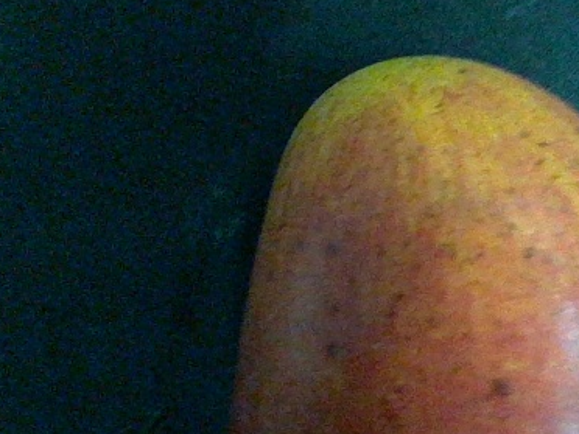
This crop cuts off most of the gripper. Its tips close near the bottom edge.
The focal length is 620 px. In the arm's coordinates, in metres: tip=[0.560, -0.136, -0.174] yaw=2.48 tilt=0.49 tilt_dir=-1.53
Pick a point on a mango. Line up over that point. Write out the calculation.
Mango: at (472, 381)
Spot straight below the gripper: (427, 432)
Offset right in the image: about 0.013 m
Offset up in the image: about 0.020 m
Image right, in the arm's axes = (cos(yaw), sin(yaw)) = (cos(2.48), sin(2.48)) = (-0.789, 0.614)
Image up, in the arm's axes = (-sin(yaw), cos(yaw)) = (-0.614, -0.789)
Move = offset right * image right + offset up * image up = 0.013 * (-0.789, 0.614) + 0.020 * (-0.614, -0.789) = (-0.023, -0.008) m
New position = tip + move = (0.560, -0.136) + (-0.023, -0.008) = (0.537, -0.144) m
Length of the move = sqrt((-0.023)^2 + (-0.008)^2) = 0.024 m
Already lined up (within 0.02 m)? 0.024 >= 0.02, so no
